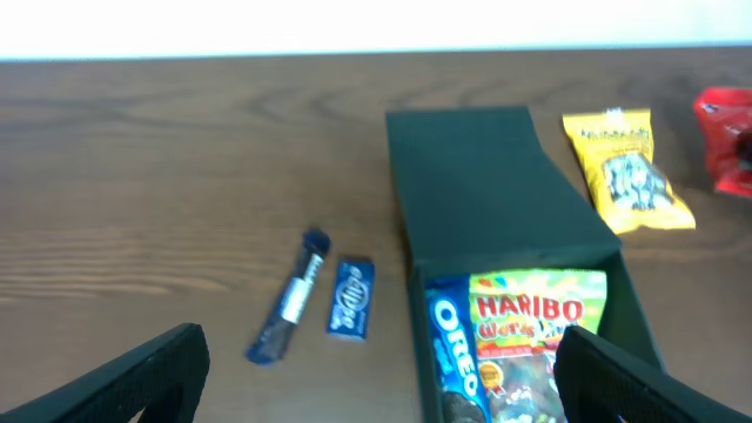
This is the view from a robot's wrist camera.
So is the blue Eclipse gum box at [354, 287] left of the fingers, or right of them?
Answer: left
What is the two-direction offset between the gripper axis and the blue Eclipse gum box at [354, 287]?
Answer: left 25 millimeters, down 170 millimeters
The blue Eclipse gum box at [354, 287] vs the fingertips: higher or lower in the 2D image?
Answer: higher
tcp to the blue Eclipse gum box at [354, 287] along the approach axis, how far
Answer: ~247 millimeters
